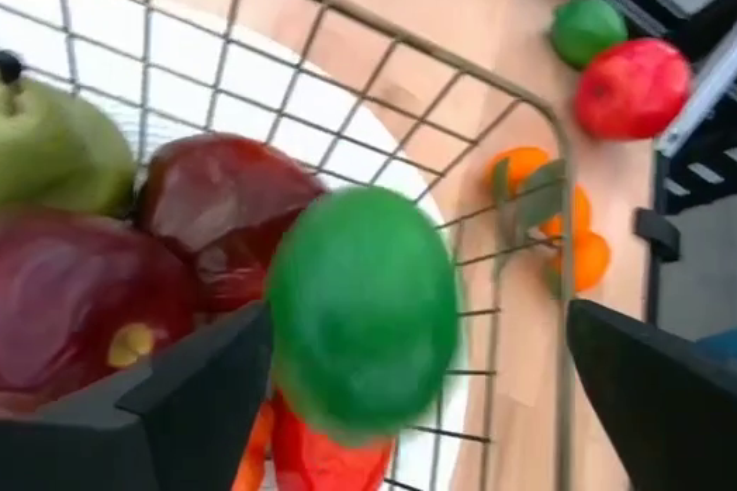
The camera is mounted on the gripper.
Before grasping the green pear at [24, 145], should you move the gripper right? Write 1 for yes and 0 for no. 0
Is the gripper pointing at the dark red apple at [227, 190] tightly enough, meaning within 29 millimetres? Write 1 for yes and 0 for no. 0
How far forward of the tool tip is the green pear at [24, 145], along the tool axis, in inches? 1.8 inches
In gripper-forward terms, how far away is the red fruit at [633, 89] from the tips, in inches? 10.3 inches
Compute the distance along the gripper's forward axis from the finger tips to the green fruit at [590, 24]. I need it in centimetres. 32.0 centimetres
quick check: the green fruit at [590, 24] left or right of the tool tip right
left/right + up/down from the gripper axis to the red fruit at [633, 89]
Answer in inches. 7.2 inches to the right / 1.9 inches up
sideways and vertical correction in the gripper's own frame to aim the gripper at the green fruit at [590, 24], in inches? 6.6 inches to the right / 3.8 inches up
